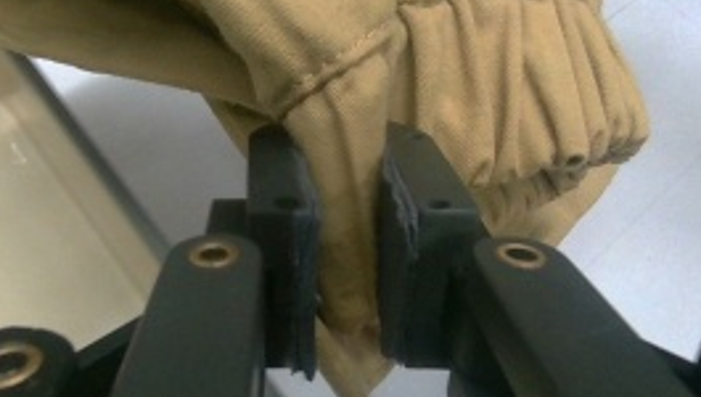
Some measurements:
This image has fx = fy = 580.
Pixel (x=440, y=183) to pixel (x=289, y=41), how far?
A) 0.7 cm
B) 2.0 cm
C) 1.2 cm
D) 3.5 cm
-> D
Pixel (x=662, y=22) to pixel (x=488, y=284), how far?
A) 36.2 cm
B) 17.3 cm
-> A
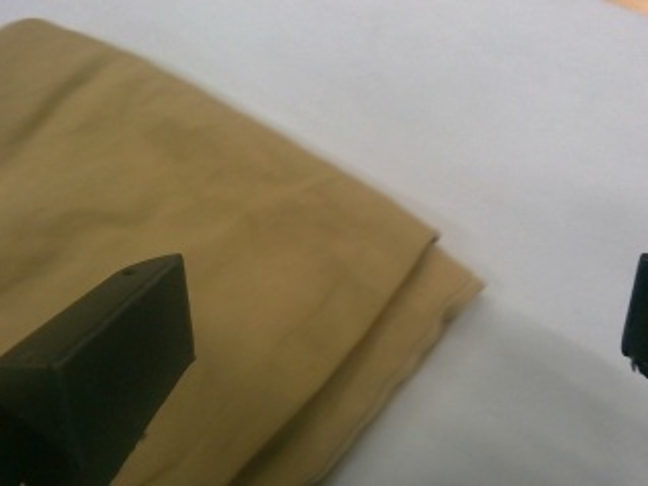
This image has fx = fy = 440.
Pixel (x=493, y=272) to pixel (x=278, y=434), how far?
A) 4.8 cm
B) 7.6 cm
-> B
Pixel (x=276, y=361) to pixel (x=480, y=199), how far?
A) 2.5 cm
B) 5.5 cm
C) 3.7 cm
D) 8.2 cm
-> D
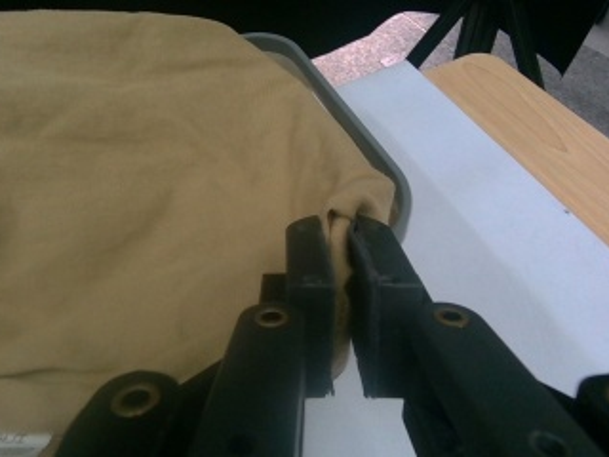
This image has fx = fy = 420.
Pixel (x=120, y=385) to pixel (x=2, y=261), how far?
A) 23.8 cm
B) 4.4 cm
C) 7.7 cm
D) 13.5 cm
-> D
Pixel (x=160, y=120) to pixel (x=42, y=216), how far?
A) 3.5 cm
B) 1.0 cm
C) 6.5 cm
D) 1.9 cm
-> C
